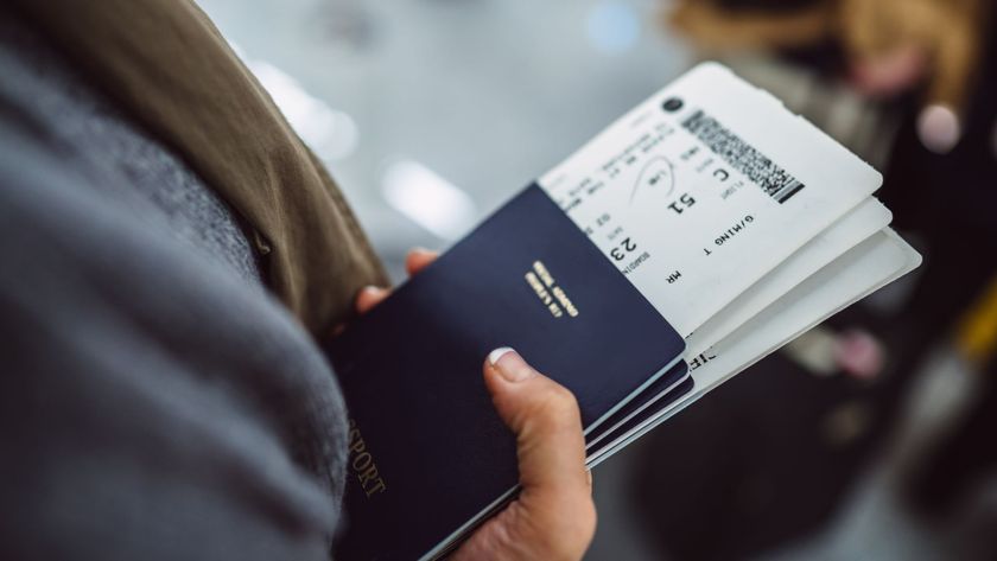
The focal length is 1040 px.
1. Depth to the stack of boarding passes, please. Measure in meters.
0.272 m.
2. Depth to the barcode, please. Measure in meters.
0.284 m.
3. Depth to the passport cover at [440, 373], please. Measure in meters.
0.289 m.
